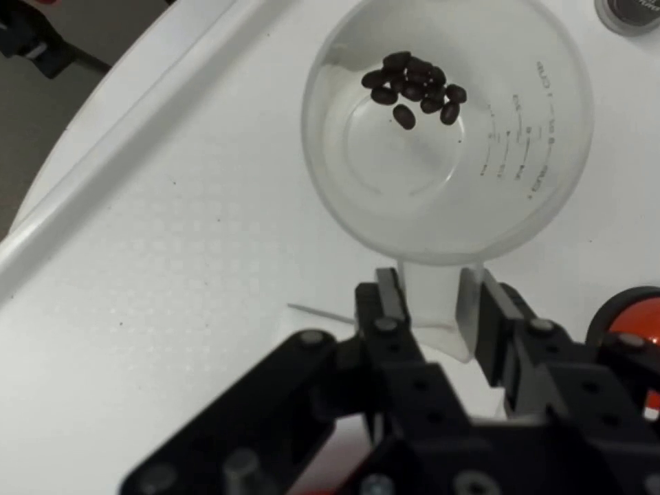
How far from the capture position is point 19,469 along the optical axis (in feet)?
1.11

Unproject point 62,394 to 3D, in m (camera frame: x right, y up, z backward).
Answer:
(-0.173, -0.096, -0.329)

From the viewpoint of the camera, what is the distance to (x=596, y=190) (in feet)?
1.00

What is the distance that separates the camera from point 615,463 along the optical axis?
0.08 m

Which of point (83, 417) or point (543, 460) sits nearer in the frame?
point (543, 460)

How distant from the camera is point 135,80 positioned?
31.0cm

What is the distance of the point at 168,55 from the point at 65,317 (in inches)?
6.94

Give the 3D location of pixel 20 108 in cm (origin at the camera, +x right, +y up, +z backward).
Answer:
(-70.9, 31.8, -116.8)

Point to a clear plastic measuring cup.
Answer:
(405, 155)

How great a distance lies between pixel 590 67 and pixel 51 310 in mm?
362

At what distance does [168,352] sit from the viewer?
12.74 inches

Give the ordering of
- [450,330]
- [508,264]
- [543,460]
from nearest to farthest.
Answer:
[543,460]
[450,330]
[508,264]

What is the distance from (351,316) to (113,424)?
171 mm

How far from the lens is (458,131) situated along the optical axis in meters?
0.24

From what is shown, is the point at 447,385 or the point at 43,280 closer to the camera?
the point at 447,385

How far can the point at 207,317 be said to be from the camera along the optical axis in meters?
0.32

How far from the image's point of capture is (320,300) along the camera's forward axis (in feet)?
1.04

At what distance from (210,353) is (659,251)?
0.937 ft
